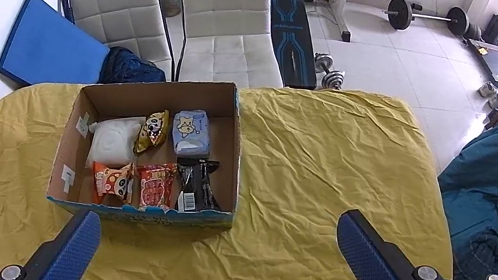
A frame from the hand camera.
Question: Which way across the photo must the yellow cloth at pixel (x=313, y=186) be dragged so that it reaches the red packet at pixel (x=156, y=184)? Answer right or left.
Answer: Left.

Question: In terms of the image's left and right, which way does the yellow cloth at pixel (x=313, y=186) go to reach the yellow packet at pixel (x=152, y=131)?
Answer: Left.

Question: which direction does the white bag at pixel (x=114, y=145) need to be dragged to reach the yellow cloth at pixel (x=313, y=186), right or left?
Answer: Right.

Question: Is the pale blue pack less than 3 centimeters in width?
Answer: No.

